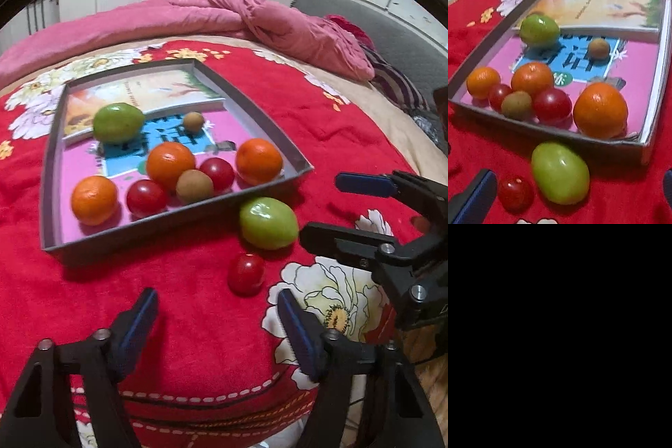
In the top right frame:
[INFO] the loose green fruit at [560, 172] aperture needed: 1.6 in
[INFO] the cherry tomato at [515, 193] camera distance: 6.0 in
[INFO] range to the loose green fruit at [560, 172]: 5.6 in
